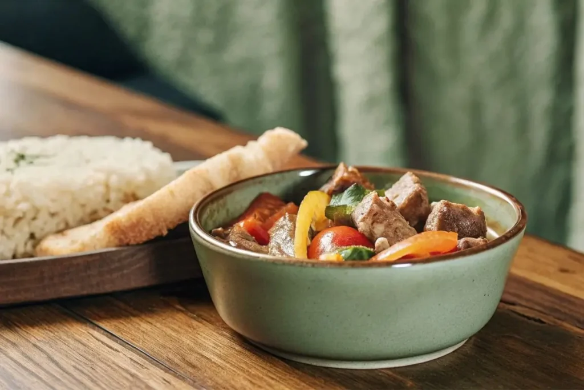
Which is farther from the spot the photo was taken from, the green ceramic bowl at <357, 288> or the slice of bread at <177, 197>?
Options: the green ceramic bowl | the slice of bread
the slice of bread

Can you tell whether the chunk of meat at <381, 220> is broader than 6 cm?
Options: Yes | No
No

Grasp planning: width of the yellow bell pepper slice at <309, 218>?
1.5 cm

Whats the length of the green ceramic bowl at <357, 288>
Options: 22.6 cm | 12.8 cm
12.8 cm

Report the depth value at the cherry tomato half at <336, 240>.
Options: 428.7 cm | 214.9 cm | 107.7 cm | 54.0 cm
54.0 cm

